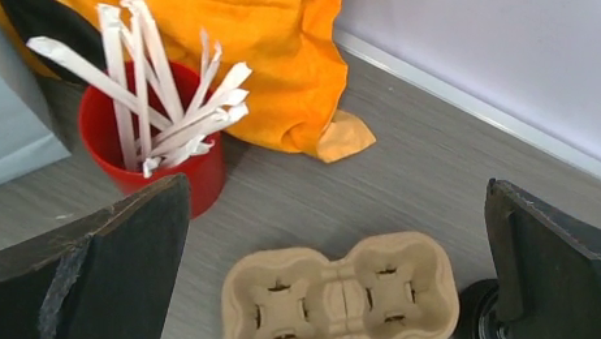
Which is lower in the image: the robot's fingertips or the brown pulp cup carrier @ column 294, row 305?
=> The brown pulp cup carrier @ column 294, row 305.
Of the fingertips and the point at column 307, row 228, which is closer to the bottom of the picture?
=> The point at column 307, row 228.
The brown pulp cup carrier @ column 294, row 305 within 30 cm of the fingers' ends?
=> No.
